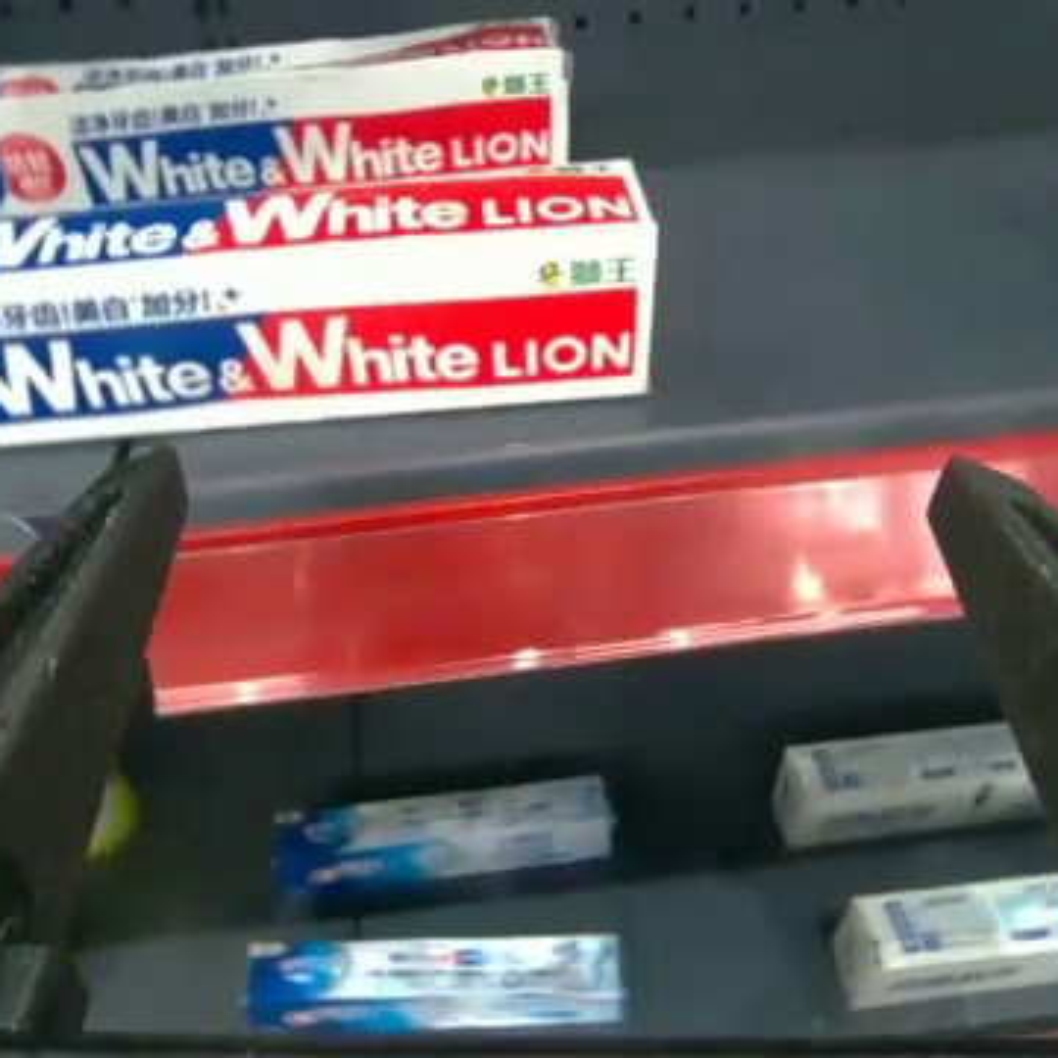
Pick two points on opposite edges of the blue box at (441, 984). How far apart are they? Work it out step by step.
Real size ≈ 19.9 cm
Edge pixels: (247, 989), (617, 981)
Size in pixels = √((617 − 247)² + (989 − 981)²) = 370 px
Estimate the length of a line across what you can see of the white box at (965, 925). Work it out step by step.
Real size ≈ 5.7 cm
Edge pixels: (960, 884), (973, 992)
Size in pixels = √((973 − 960)² + (992 − 884)²) = 109 px
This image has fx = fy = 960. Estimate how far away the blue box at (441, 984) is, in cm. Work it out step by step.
Distance from the camera = focal length × real size / size in pixels = 960 × 19.9 / 370 = 51.6 cm
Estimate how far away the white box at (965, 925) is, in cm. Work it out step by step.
Distance from the camera = focal length × real size / size in pixels = 960 × 5.7 / 109 = 50.2 cm
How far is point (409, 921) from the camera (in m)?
0.569
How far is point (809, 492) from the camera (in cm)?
21.5
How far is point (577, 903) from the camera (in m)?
0.576
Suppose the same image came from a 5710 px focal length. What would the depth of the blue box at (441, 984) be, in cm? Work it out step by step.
Distance from the camera = focal length × real size / size in pixels = 5710 × 19.9 / 370 = 307.1 cm
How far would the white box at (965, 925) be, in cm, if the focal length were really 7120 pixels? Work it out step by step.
Distance from the camera = focal length × real size / size in pixels = 7120 × 5.7 / 109 = 372.3 cm
